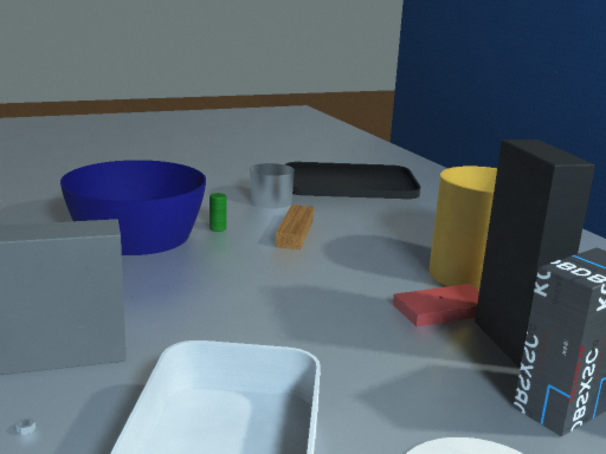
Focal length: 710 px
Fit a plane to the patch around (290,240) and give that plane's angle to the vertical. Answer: Approx. 1 deg.
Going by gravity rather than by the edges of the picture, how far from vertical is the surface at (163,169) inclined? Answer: Approx. 9 deg.
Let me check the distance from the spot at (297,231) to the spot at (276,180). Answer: Approx. 5 inches.
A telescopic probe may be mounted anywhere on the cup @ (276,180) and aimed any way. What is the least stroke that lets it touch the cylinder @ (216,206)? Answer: Approx. 3 inches.
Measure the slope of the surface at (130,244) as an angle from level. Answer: Approx. 69 deg.
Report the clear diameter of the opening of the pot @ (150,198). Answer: Approx. 6 inches.
